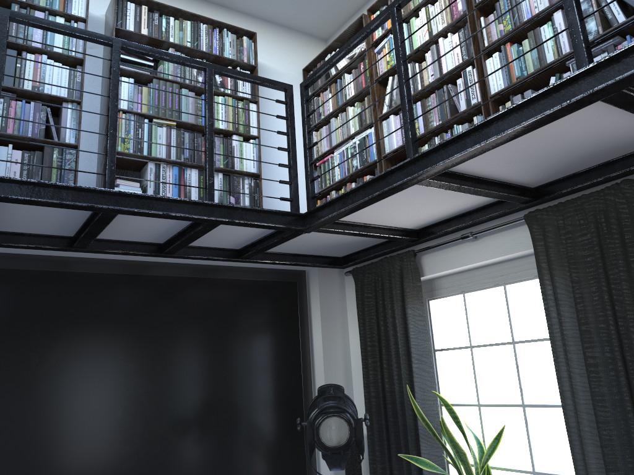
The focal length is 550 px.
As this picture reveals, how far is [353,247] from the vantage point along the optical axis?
398cm

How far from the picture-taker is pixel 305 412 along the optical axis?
398 centimetres

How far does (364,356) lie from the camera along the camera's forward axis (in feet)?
12.7

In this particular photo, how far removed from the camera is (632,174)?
253 cm

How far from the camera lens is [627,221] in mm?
2454

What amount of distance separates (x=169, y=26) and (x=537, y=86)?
245 centimetres

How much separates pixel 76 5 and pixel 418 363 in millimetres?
3124

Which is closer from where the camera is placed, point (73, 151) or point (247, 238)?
point (73, 151)

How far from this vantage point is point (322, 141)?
4351 mm

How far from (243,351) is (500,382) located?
1715mm

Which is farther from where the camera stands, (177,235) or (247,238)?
(247,238)

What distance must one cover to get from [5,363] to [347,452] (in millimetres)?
1969

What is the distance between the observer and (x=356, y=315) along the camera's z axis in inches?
164

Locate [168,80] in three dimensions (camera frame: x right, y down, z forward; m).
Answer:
(-0.99, -0.90, 3.65)

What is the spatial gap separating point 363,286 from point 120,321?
5.49ft

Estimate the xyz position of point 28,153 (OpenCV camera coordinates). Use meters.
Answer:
(-1.61, -0.35, 3.07)

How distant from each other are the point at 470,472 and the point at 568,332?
3.38ft

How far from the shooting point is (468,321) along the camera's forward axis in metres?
3.43

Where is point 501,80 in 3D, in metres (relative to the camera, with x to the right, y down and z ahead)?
(0.98, -0.72, 2.91)

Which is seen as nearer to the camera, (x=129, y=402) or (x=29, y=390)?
(x=29, y=390)

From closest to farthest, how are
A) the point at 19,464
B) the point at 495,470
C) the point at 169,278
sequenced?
the point at 19,464 < the point at 495,470 < the point at 169,278

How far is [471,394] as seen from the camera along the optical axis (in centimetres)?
337

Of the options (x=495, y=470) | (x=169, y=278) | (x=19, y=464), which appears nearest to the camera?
(x=19, y=464)
